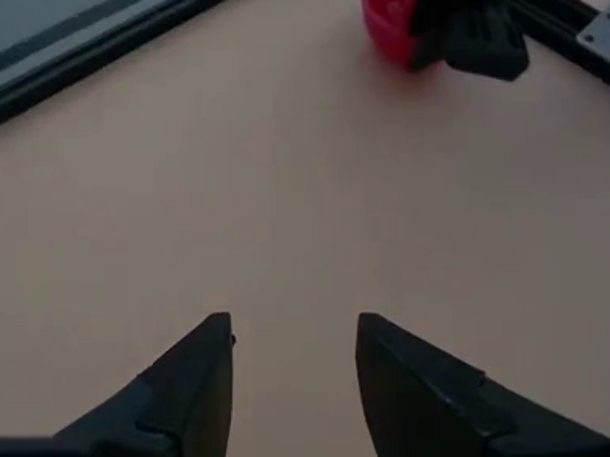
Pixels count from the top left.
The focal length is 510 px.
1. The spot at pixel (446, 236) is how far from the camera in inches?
16.4 in
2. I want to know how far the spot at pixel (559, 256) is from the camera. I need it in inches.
16.8 in
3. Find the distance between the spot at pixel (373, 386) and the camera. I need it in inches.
3.8 in
